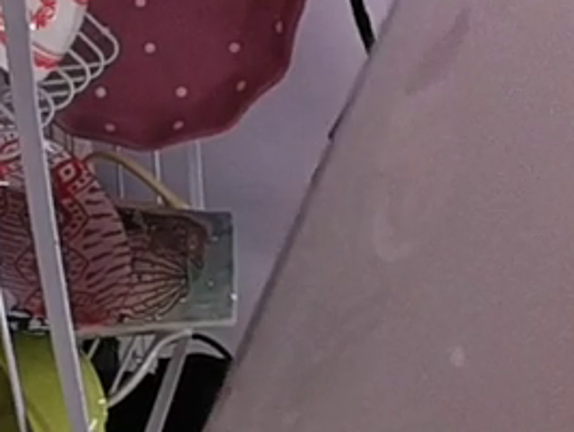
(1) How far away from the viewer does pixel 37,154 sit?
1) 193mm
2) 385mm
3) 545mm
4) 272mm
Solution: 4
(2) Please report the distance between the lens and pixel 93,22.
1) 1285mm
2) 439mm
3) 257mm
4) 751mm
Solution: 2
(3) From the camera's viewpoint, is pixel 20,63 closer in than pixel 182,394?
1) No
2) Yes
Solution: 2
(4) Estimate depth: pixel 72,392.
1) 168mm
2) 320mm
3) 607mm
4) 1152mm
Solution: 2
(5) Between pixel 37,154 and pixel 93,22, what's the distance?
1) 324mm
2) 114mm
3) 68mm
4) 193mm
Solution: 4
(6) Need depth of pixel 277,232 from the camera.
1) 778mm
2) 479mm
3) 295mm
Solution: 1
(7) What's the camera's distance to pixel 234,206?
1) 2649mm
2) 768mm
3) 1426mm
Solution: 2
